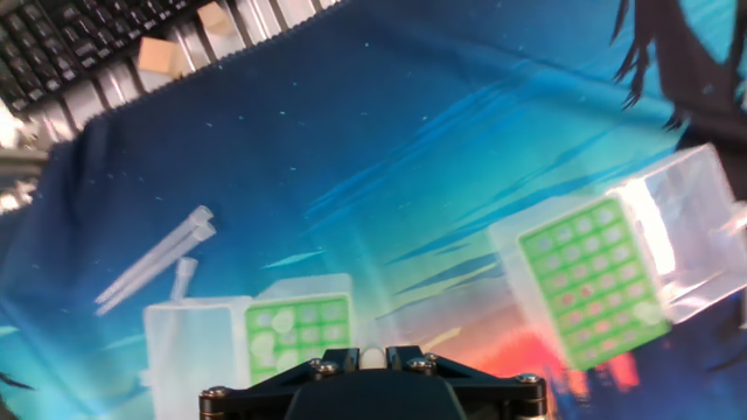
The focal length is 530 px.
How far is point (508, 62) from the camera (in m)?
0.55
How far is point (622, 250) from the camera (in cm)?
43.0
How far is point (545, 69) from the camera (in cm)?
54.9
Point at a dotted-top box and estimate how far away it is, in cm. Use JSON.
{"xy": [581, 252], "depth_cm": 43.0}
